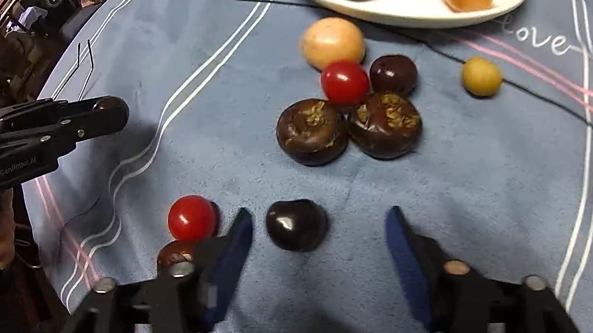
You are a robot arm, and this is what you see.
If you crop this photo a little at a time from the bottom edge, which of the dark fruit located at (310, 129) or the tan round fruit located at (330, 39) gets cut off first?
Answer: The dark fruit.
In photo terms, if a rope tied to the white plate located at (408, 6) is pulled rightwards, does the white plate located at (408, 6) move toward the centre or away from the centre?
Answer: Away from the centre.
